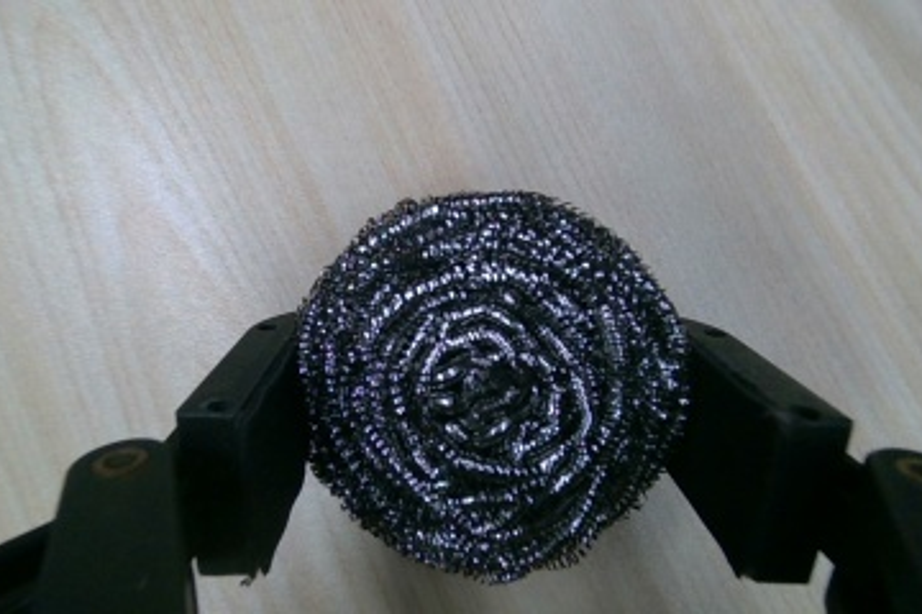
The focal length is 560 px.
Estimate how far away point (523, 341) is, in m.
0.072
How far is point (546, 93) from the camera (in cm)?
11.6
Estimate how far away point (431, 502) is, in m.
0.073
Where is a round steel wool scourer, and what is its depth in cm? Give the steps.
Position in the image: (493, 341)
Edges: (362, 521), (615, 236)
Size in pixels = √((615 - 362)² + (521 - 236)²) = 381 px
Physical size ≈ 5.1 cm
Distance from the camera = focal length × physical size / size in pixels = 560 × 5.1 / 381 = 7.5 cm
